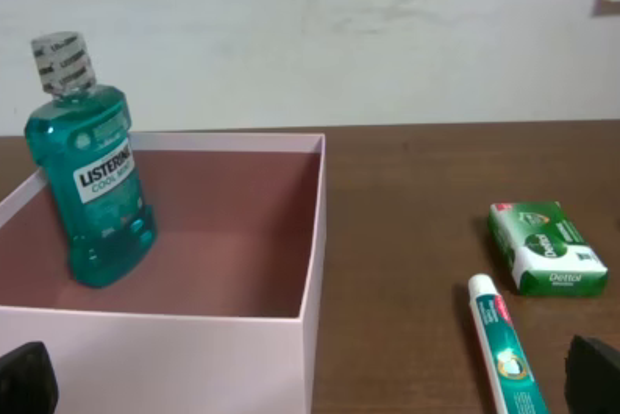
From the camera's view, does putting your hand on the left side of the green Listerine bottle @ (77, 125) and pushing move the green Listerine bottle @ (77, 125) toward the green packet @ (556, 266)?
yes
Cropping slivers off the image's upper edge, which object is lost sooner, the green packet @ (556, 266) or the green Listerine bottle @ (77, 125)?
the green Listerine bottle
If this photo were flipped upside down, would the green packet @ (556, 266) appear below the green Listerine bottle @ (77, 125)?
no
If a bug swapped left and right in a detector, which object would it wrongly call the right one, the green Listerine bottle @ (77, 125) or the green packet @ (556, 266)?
the green Listerine bottle
